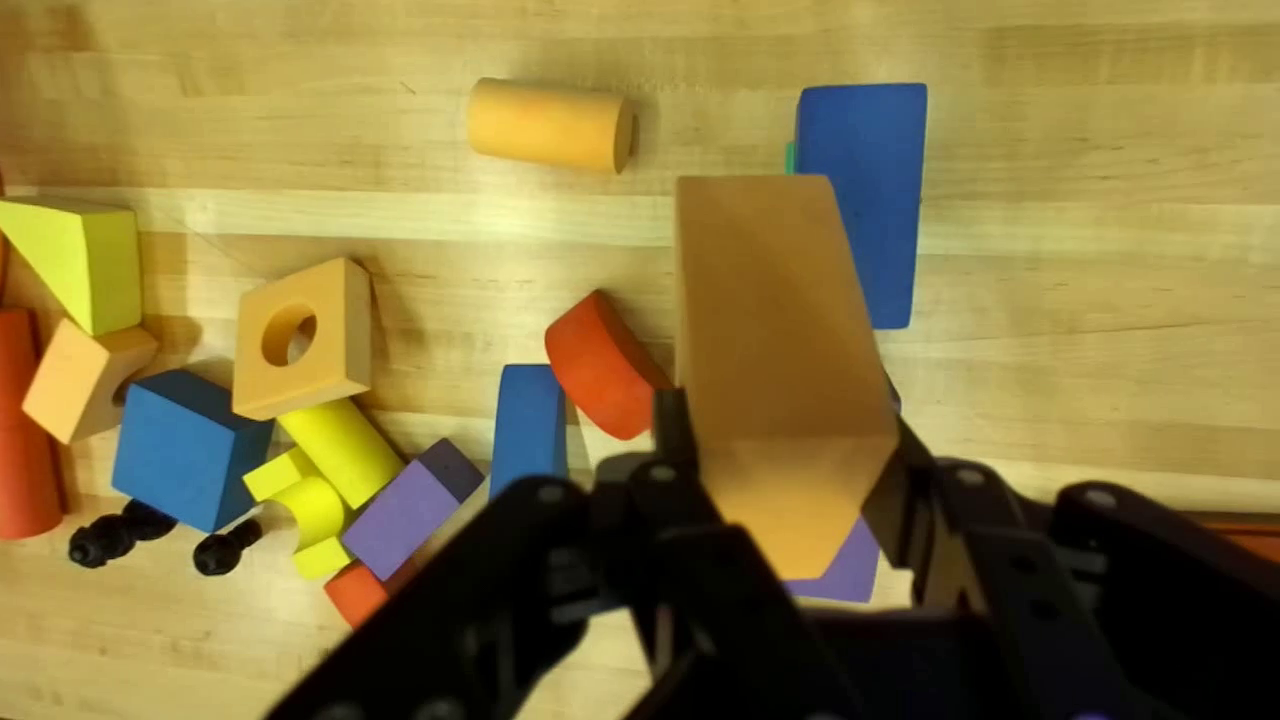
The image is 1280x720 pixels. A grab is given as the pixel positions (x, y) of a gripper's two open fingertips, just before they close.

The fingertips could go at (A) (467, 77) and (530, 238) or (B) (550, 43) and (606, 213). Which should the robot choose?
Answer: B

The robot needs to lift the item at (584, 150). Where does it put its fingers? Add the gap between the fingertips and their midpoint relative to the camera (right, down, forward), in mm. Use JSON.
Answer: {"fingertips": [[554, 186], [565, 67]], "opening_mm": 59, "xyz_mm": [-42, -120, 378]}

